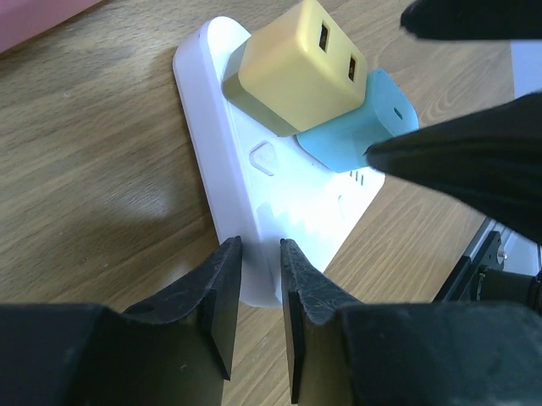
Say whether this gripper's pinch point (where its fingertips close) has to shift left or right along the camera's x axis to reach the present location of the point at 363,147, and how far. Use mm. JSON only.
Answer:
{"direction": "right", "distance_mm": 47}

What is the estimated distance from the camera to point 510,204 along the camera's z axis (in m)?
0.090

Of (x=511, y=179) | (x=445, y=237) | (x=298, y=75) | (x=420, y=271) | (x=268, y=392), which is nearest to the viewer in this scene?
(x=511, y=179)

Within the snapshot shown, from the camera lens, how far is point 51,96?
129 mm

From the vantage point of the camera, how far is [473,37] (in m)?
0.128

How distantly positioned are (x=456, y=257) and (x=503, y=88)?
10.82 inches

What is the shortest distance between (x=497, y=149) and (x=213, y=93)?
0.107 m

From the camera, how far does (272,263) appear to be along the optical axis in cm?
14.9

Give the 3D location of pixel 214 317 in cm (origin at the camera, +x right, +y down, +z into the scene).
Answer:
(-1.6, 2.9, 8.8)

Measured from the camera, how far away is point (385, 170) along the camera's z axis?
0.113 meters

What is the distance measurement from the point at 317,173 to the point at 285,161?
0.023 m

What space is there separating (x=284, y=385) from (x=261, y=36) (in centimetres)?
21.1

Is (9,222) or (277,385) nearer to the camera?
(9,222)

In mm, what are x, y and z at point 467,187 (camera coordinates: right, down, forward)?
(57, -6, 96)

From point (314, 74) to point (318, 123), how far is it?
0.088ft

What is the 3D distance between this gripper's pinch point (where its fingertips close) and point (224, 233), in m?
0.019

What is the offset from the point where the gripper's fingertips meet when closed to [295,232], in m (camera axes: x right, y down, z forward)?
(0.017, -0.004, 0.011)

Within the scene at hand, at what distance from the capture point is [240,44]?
0.149 meters

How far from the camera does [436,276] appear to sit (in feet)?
1.213

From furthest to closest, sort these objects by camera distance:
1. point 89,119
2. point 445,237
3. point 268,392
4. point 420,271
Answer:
point 445,237 > point 420,271 > point 268,392 > point 89,119

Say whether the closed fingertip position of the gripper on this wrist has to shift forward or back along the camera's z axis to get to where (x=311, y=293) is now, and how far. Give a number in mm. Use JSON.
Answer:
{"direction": "back", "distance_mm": 66}

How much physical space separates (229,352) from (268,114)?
9.6cm

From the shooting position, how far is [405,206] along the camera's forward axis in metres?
0.315

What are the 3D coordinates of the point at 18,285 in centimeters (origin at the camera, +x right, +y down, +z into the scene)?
(-9.8, 3.0, 12.6)

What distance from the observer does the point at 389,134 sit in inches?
5.51

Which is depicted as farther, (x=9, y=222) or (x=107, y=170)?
(x=107, y=170)

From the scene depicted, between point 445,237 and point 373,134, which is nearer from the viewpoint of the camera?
point 373,134
